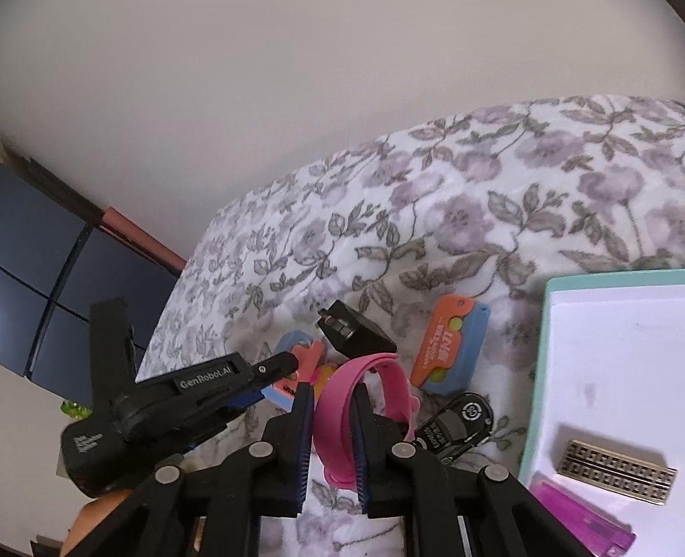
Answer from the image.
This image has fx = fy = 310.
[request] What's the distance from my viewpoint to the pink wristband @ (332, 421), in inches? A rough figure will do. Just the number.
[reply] 4
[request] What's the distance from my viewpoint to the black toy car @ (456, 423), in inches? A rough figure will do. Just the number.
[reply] 6
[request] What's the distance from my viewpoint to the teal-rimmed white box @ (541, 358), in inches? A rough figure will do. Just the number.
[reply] 5
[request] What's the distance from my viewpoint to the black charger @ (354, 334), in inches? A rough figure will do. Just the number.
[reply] 8
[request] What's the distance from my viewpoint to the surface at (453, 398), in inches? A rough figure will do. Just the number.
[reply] 7
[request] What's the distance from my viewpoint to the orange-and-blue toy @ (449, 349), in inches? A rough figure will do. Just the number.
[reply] 7
